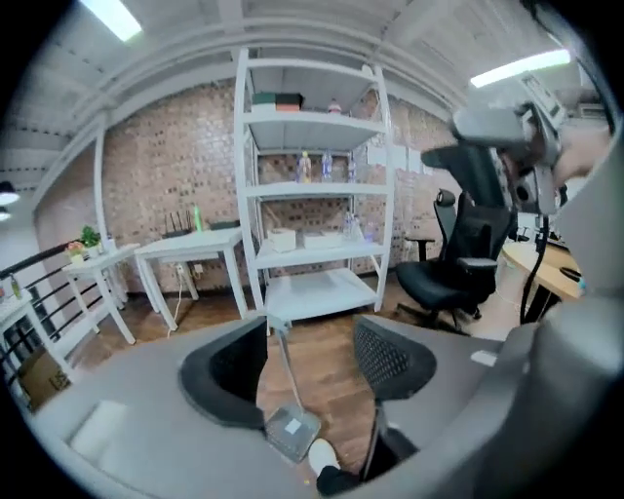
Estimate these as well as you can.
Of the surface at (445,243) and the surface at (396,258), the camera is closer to the surface at (445,243).
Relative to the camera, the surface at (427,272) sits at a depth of 79.8 cm.
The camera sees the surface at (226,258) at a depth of 83.6 cm.
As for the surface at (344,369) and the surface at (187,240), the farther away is the surface at (187,240).
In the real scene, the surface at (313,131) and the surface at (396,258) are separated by 178.8 cm, point to point.
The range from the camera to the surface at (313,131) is 87.1 cm.
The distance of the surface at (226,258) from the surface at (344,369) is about 97.8 cm.
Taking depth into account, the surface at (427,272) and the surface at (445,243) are 68.6 cm apart.
